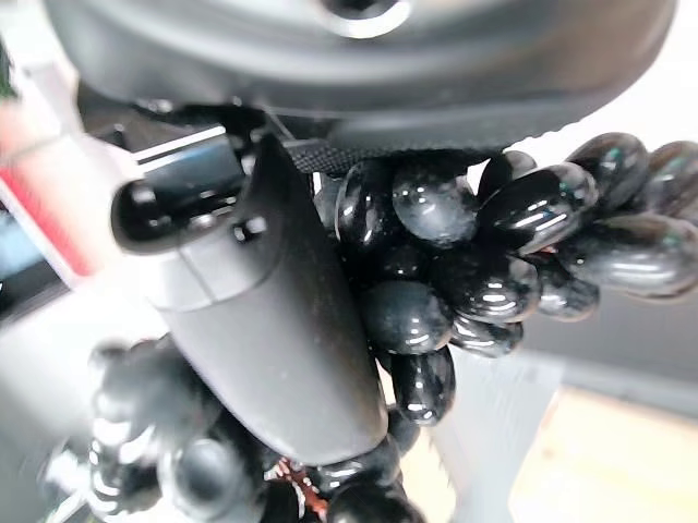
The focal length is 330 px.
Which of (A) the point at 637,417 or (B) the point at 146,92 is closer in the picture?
(B) the point at 146,92

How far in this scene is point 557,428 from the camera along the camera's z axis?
0.357 m

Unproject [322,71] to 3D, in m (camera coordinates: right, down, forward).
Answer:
(-0.003, -0.025, 0.042)

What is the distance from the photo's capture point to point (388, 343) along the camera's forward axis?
82mm

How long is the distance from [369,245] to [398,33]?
1.96 inches

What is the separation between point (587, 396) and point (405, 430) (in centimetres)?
35.6

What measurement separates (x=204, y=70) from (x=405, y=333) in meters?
0.064

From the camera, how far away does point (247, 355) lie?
2.43 inches

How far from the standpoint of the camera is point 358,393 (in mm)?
77

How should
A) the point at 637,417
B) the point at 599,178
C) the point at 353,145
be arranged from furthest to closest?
the point at 637,417, the point at 599,178, the point at 353,145

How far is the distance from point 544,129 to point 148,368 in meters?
0.093

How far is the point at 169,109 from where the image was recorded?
49 millimetres

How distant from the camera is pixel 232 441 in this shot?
0.077 m

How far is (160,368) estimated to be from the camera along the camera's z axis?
0.244ft

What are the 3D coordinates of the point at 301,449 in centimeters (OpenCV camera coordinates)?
(-1.0, 4.3, 7.9)

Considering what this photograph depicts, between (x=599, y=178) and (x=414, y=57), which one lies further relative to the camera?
(x=599, y=178)

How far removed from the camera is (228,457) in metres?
0.076
